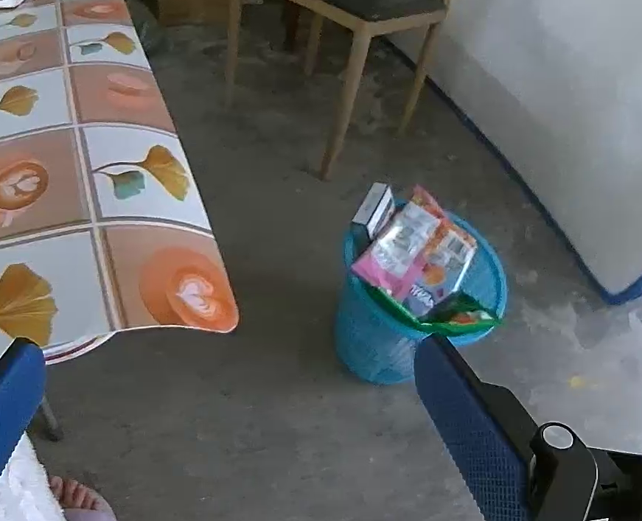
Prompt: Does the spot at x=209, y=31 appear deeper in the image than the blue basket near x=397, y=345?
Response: yes

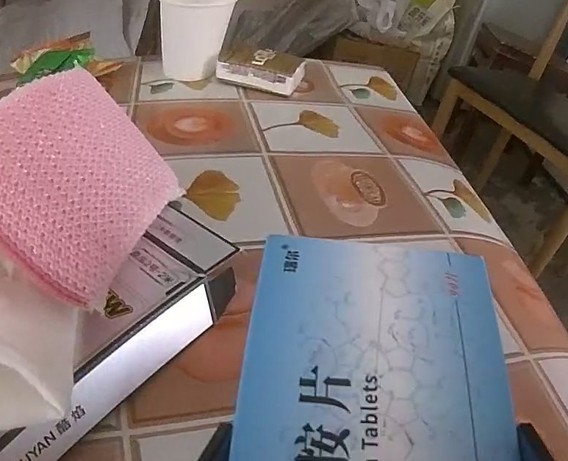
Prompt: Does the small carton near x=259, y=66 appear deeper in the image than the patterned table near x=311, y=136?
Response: yes

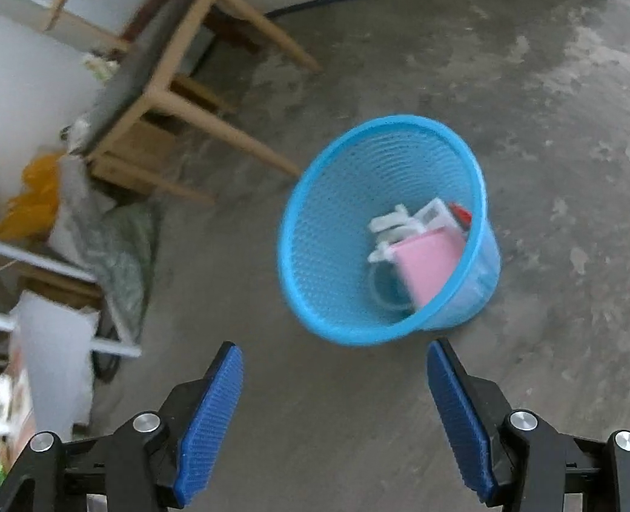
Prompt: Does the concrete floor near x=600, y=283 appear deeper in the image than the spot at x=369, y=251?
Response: no

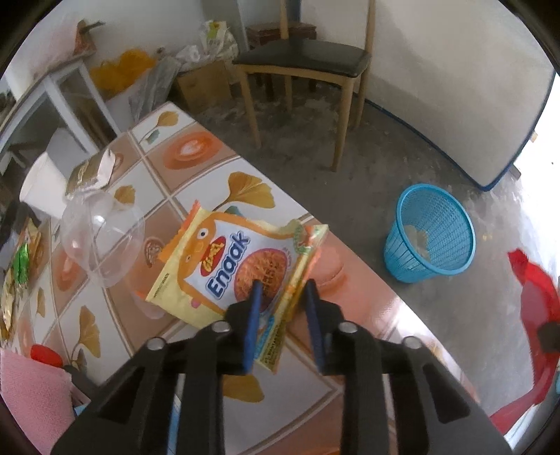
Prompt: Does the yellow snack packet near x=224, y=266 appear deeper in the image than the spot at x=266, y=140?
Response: no

